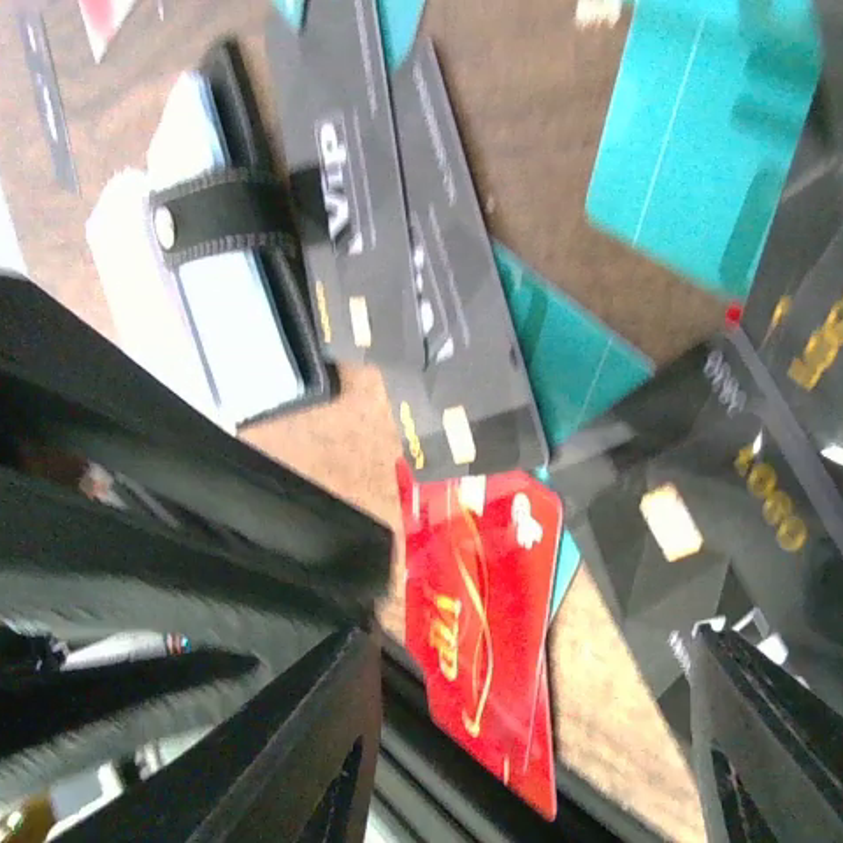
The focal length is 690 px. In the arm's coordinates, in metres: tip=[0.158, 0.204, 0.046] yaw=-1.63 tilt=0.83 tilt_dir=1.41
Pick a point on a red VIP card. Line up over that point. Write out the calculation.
Red VIP card: at (483, 534)
Spot straight below the gripper: (686, 574)
Gap right in the image ≈ -0.054 m
Gap up in the image ≈ -0.015 m, after correcting for the viewing angle (in raw pixels, the point is above the landing spot)
Image right, in the arm's axes = (cos(yaw), sin(yaw)) = (cos(-1.63), sin(-1.63)) = (-0.059, -0.998)
Image up, in the arm's axes = (-sin(yaw), cos(yaw)) = (0.998, -0.059)
Move = gap right · image right + gap up · image up = -0.054 · (-0.059, -0.998) + (-0.015) · (0.998, -0.059) = (-0.012, 0.055) m
Target = tip + move = (0.158, 0.204) + (-0.012, 0.055) = (0.146, 0.259) m
Length of the move = √((-0.012)² + 0.055²) = 0.056 m
Lined up to begin with (within 0.02 m)? 0.056 ≥ 0.02, so no
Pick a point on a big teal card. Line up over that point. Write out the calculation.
Big teal card: at (717, 78)
Spot straight below the gripper: (686, 574)
Gap right in the image ≈ -0.001 m
Gap up in the image ≈ 0.076 m
Image right, in the arm's axes = (cos(yaw), sin(yaw)) = (cos(-1.63), sin(-1.63)) = (-0.059, -0.998)
Image up, in the arm's axes = (-sin(yaw), cos(yaw)) = (0.998, -0.059)
Move = gap right · image right + gap up · image up = -0.001 · (-0.059, -0.998) + 0.076 · (0.998, -0.059) = (0.076, -0.003) m
Target = tip + move = (0.158, 0.204) + (0.076, -0.003) = (0.234, 0.201) m
Length of the move = √(0.076² + (-0.003)²) = 0.076 m
Lined up to begin with (within 0.02 m)? 0.076 ≥ 0.02, so no
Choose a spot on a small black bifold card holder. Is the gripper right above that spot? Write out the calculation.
Small black bifold card holder: at (234, 209)
Spot straight below the gripper: (686, 574)
Gap right in the image ≈ -0.129 m
Gap up in the image ≈ 0.054 m
Image right, in the arm's axes = (cos(yaw), sin(yaw)) = (cos(-1.63), sin(-1.63)) = (-0.059, -0.998)
Image up, in the arm's axes = (-sin(yaw), cos(yaw)) = (0.998, -0.059)
Move = gap right · image right + gap up · image up = -0.129 · (-0.059, -0.998) + 0.054 · (0.998, -0.059) = (0.062, 0.126) m
Target = tip + move = (0.158, 0.204) + (0.062, 0.126) = (0.220, 0.330) m
Length of the move = √(0.062² + 0.126²) = 0.140 m
Lined up (within 0.02 m)? 0.140 ≥ 0.02, so no
